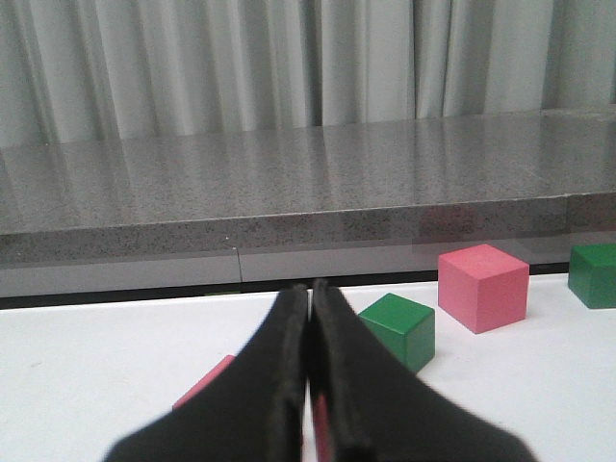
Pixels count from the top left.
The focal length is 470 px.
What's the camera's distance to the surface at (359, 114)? 1.167 metres
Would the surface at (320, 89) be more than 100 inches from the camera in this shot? no
